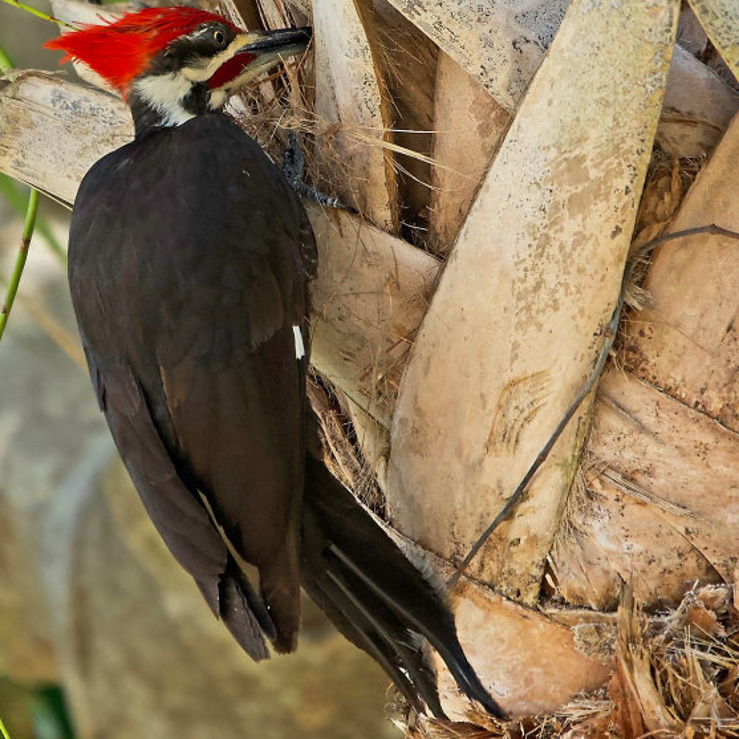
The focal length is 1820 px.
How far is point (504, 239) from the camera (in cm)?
84.2
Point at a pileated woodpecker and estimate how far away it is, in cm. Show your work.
Location: (227, 353)
Edge pixels: (121, 19), (413, 703)
Apparent span = sqrt((413 - 121)**2 + (703 - 19)**2) = 744 px
Physical span ~ 41.0 cm
Depth = focal length * physical span / apparent span = 1820 * 41.0 / 744 = 100.3 cm
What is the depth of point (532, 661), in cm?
85.8
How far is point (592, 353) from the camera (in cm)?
83.6
